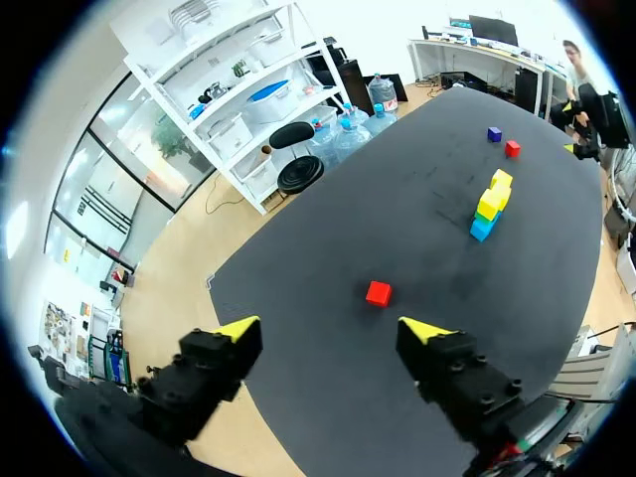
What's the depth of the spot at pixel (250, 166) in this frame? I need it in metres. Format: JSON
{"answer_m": 1.63}
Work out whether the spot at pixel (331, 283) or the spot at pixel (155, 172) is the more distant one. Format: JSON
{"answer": "spot at pixel (155, 172)"}
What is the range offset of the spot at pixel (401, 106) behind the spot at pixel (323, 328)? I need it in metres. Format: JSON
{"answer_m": 1.51}
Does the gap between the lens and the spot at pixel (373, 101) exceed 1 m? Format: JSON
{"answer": true}
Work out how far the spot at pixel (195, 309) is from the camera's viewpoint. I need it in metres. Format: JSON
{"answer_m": 1.52}
